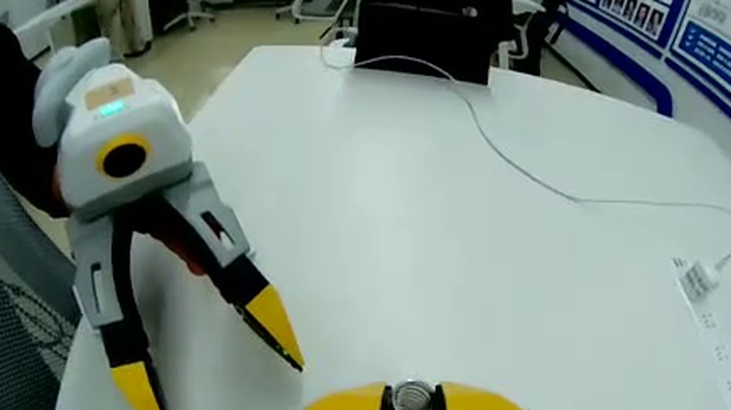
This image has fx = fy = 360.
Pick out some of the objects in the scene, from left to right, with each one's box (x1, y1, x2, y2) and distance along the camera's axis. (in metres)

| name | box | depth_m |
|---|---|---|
| black laptop | [355, 2, 495, 84] | 0.515 |
| white charger plug | [680, 262, 719, 302] | 0.284 |

